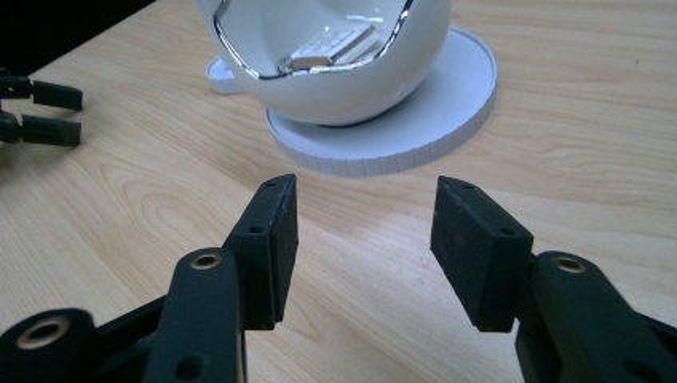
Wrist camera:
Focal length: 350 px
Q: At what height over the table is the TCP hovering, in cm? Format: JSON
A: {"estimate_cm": 6.9}
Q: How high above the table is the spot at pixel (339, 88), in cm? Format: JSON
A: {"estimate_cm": 6.0}
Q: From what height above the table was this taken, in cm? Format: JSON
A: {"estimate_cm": 15.9}
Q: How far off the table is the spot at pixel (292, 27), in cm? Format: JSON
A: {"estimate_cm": 5.3}
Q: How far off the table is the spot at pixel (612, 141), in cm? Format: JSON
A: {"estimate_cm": 0.0}
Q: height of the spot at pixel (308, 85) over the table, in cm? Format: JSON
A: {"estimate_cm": 6.4}
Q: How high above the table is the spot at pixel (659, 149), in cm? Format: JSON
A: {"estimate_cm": 0.0}
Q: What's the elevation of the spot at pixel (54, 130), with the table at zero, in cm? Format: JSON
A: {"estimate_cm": 2.3}
